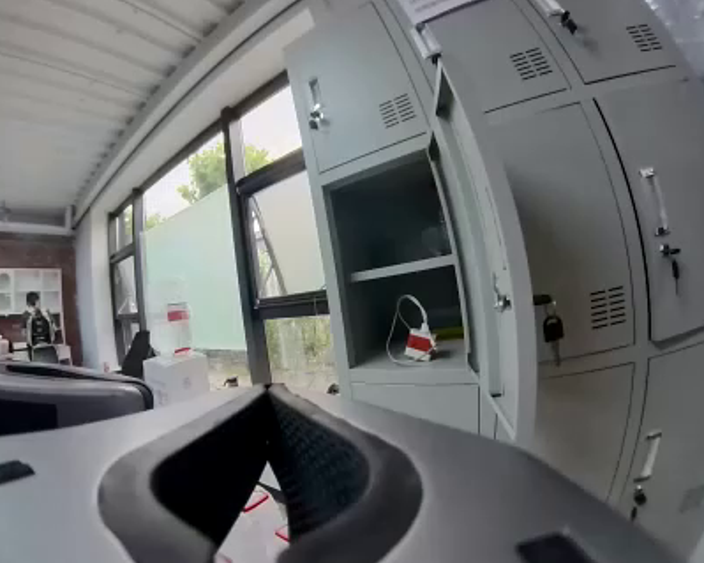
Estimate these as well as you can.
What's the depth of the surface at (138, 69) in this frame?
Depth: 1169 mm.
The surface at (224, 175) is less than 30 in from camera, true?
nope
